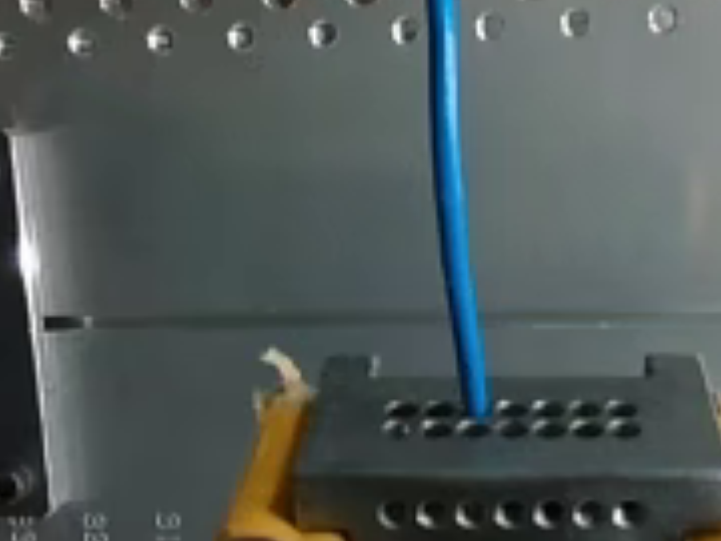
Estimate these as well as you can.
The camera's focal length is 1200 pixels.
### How far from the camera would you say point <398, 238> is?
293 mm

### Point <2, 18>: more than 410 mm from the lens or not? True or false?
False

### Estimate how far from the lens point <538, 342> is.
290 mm

### What depth would a depth sensor at the camera report for point <302, 106>?
293 mm

### How far from the camera would you say point <418, 326> is?
296 mm

### From the camera, how far is point <514, 118>?
281 mm

### I'd like the distance from the camera to point <590, 50>.
274 mm

